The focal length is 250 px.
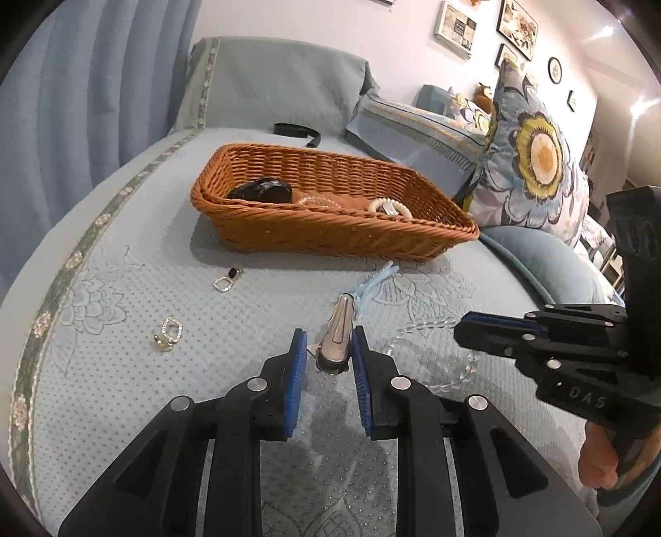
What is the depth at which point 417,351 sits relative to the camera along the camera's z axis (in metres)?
0.180

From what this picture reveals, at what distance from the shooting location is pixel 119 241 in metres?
0.198

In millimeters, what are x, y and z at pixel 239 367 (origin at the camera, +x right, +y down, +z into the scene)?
(-55, 58, 142)

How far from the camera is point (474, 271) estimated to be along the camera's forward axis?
310 mm

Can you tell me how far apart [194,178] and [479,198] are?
50.8 centimetres

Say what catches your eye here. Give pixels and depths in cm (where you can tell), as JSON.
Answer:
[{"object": "silver hair clip", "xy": [337, 330], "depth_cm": 13.2}, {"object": "floral cushion", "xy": [533, 174], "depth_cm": 34.5}, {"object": "black band", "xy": [296, 131]}, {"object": "wicker basket", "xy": [326, 231]}]

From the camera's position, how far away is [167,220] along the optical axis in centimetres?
24.2

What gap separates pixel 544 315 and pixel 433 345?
0.306 feet

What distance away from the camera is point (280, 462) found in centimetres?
10.3

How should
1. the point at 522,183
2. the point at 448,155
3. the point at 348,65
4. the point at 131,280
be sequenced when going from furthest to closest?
the point at 348,65 > the point at 448,155 > the point at 522,183 > the point at 131,280

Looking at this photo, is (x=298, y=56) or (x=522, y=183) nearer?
(x=522, y=183)

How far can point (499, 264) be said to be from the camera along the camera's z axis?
0.376 metres

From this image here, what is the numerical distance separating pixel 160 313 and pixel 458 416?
0.187 m

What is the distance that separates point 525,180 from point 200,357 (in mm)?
553

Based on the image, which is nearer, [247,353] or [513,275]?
[247,353]

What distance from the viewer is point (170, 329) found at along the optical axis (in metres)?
0.147

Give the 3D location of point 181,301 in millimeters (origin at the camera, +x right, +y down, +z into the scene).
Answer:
(-111, 21, 167)

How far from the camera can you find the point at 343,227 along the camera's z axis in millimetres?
206
